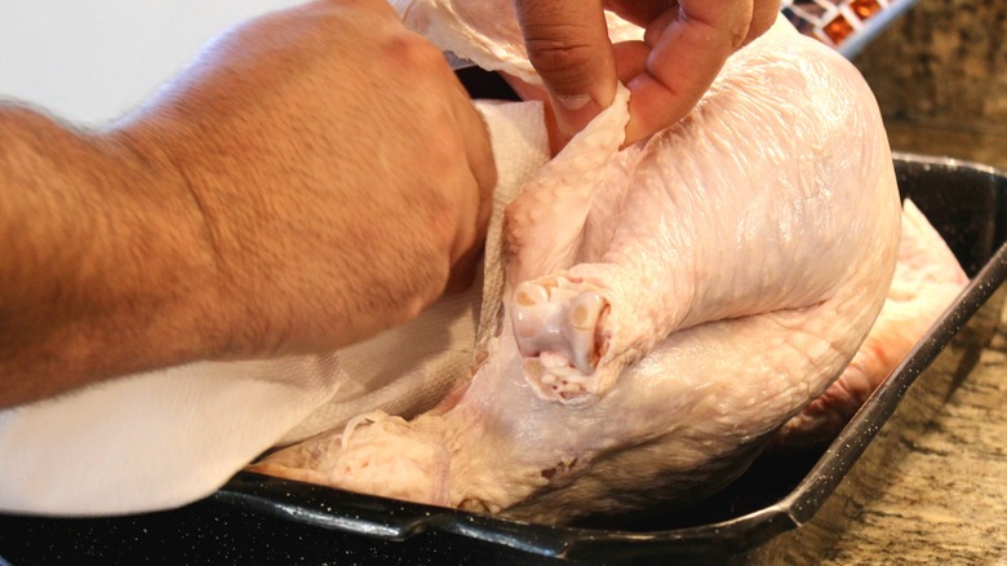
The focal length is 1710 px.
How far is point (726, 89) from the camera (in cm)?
72.4
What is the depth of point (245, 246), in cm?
59.2
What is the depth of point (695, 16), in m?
0.66
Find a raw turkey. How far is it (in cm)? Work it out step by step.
Position in the image: (650, 296)
Edges: (402, 498), (872, 105)
Span in pixels = √((872 − 402)² + (498 − 105)²) = 613 px
Actual span ≈ 25.0 cm
Distance = focal length × actual span / span in pixels = 1710 × 25.0 / 613 = 69.7 cm
